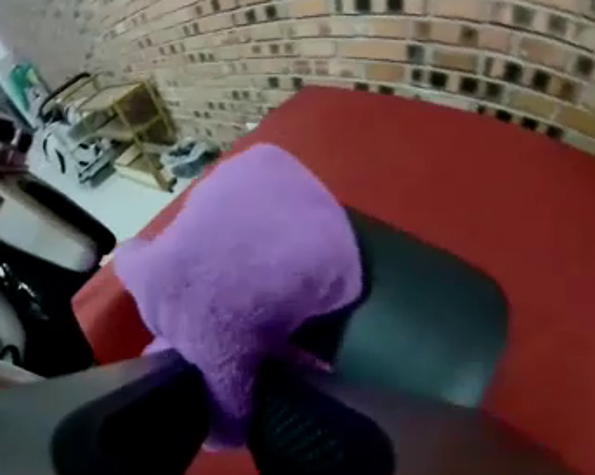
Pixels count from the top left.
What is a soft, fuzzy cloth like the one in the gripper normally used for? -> It is normally used for wiping, cleaning or drying things.
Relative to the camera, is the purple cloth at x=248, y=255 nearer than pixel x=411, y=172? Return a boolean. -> True
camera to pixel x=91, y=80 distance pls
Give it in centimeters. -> 152.5cm
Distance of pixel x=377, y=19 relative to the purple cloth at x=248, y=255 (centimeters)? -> 73.2cm
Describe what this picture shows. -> A gripper holds a fuzzy purple cloth above a red surface with a dark, rounded object on it, beside a brick wall.
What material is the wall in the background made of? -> Patterned brick
